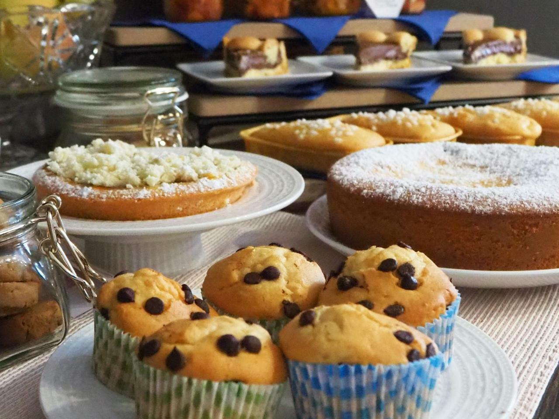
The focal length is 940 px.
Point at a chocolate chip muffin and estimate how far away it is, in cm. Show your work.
Pixel: (398, 289)
Opposite edges: (339, 267), (456, 311)
Apparent size = √((456 − 339)² + (311 − 267)²) = 125 px
True size ≈ 6.9 cm
Depth = focal length × true size / apparent size = 940 × 6.9 / 125 = 51.9 cm
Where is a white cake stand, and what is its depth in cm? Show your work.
Pixel: (184, 231)
Opposite edges: (84, 248), (303, 188)
Apparent size = √((303 − 84)² + (248 − 188)²) = 227 px
True size ≈ 15.9 cm
Depth = focal length × true size / apparent size = 940 × 15.9 / 227 = 65.8 cm
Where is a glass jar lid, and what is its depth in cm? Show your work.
Pixel: (120, 90)
Opposite edges: (56, 92), (184, 89)
Apparent size = √((184 − 56)² + (92 − 89)²) = 128 px
True size ≈ 10.3 cm
Depth = focal length × true size / apparent size = 940 × 10.3 / 128 = 75.6 cm
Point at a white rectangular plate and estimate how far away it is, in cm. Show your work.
Pixel: (253, 83)
Opposite edges: (177, 66), (331, 75)
Apparent size = √((331 − 177)² + (75 − 66)²) = 154 px
True size ≈ 16.2 cm
Depth = focal length × true size / apparent size = 940 × 16.2 / 154 = 98.9 cm
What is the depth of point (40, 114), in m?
1.076
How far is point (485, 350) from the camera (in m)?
0.532
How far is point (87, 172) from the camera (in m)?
0.658
